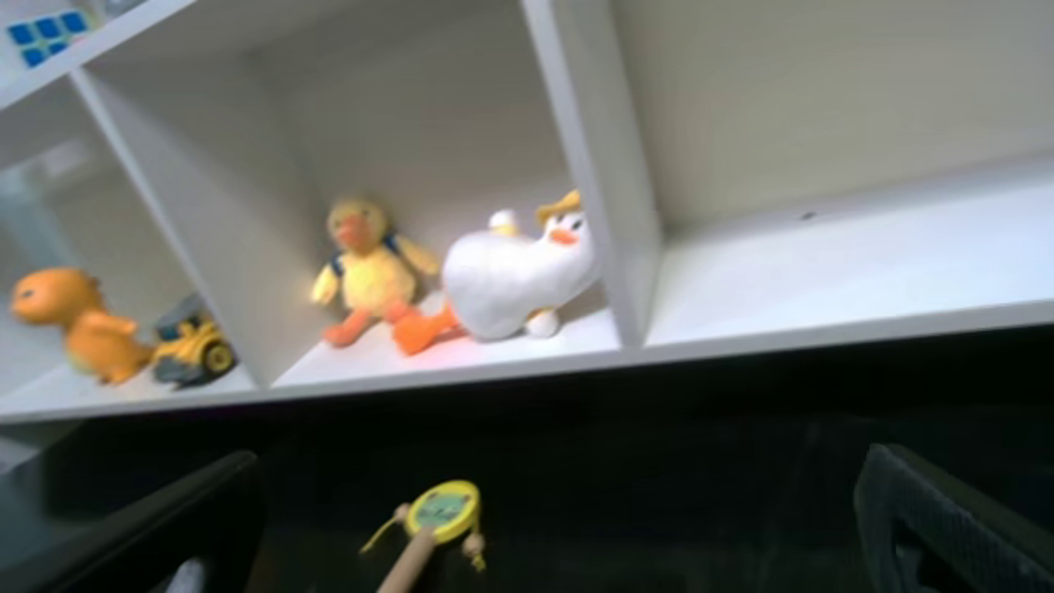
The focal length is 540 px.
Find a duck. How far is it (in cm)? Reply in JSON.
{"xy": [514, 274], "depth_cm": 35.6}
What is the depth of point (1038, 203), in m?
0.33
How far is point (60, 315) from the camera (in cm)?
55.2
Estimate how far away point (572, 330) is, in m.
0.36
